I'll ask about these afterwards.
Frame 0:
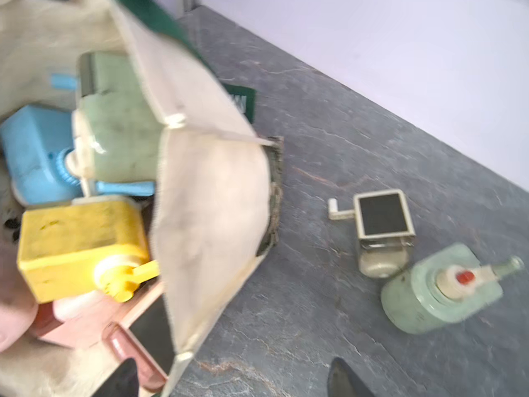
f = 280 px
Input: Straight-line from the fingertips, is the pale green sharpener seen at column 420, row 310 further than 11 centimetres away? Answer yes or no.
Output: yes
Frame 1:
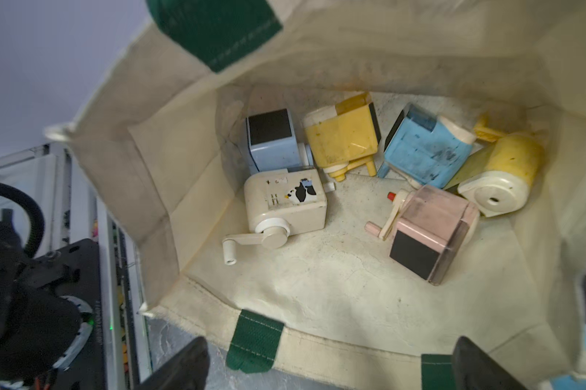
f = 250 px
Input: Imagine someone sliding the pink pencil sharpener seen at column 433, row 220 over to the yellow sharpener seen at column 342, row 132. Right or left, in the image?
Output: left
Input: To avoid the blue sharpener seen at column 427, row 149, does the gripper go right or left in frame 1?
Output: left
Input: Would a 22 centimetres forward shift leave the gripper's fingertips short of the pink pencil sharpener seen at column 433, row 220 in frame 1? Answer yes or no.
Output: no
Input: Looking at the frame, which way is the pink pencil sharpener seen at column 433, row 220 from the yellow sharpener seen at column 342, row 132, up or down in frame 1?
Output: down
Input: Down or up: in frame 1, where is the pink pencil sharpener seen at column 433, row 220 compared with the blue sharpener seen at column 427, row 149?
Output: down
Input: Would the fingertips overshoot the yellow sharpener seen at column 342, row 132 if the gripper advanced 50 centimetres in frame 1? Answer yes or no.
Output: yes
